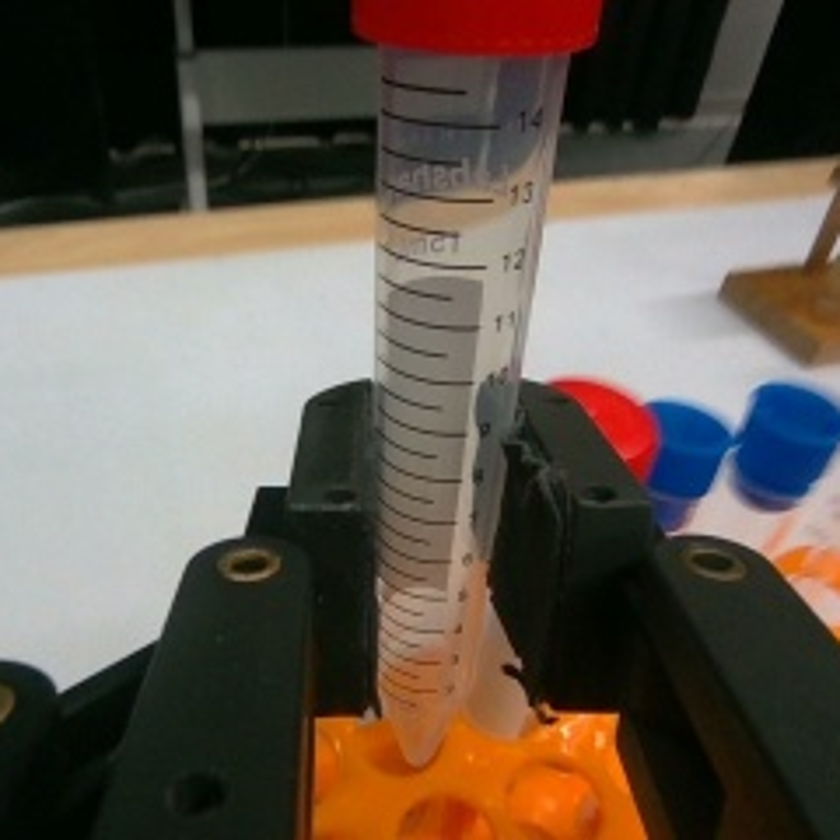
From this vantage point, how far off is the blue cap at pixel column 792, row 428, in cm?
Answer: 13.0
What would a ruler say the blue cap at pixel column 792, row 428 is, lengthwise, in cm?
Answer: 2.2
